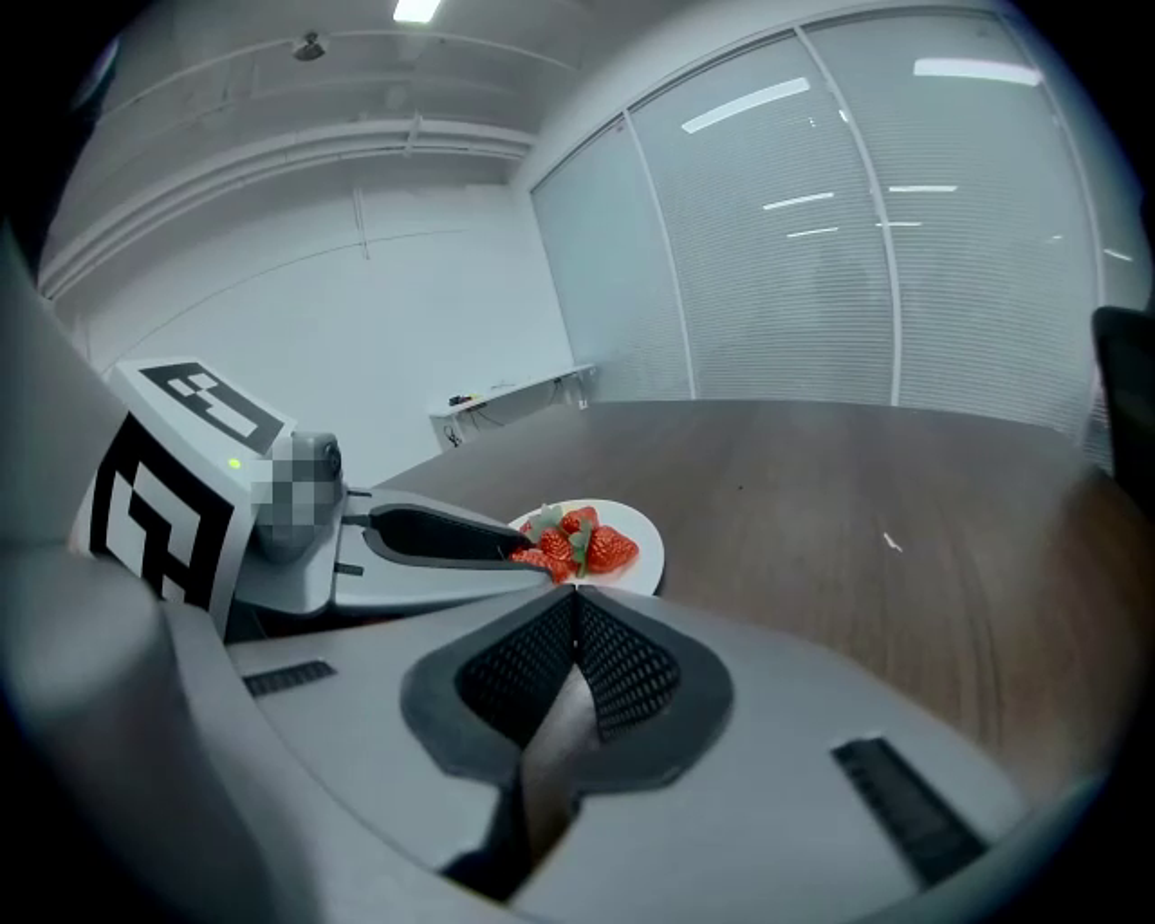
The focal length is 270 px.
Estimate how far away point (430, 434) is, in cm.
192.6
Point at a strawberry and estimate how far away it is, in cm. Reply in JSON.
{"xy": [610, 549], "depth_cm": 17.4}
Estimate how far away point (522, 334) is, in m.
2.178
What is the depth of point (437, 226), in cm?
162.5
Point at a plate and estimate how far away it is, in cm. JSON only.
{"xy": [639, 576], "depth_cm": 16.8}
